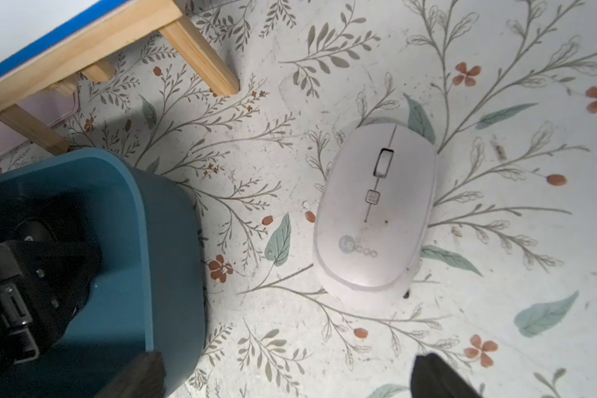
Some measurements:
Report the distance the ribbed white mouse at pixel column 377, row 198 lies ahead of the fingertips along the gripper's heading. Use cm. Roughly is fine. 9
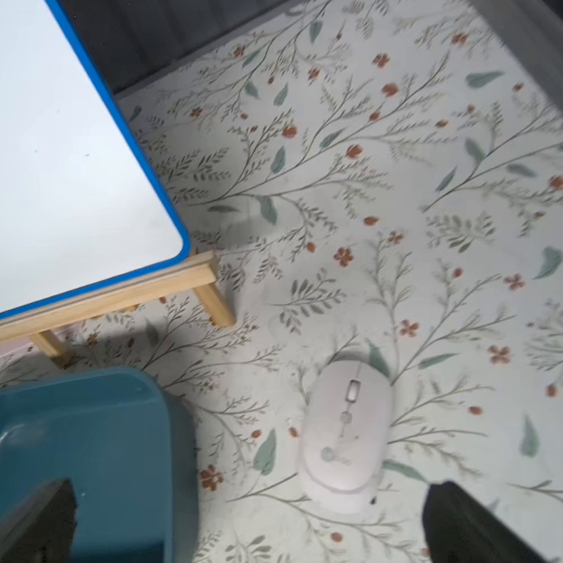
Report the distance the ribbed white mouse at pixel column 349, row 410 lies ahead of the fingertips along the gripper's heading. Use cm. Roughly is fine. 14
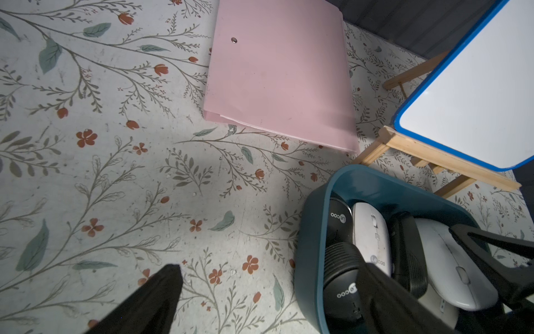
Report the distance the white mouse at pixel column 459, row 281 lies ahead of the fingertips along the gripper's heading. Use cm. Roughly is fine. 6
